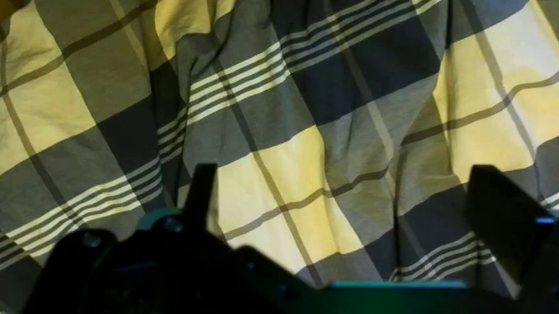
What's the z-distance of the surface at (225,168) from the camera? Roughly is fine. Approx. 51 cm.
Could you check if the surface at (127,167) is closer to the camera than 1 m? Yes.
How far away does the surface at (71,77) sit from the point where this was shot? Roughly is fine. Approx. 47 cm.
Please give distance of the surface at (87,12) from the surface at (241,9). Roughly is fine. Approx. 16 cm.
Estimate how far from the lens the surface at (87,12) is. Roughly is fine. Approx. 47 cm.
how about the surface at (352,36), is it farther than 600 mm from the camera No.
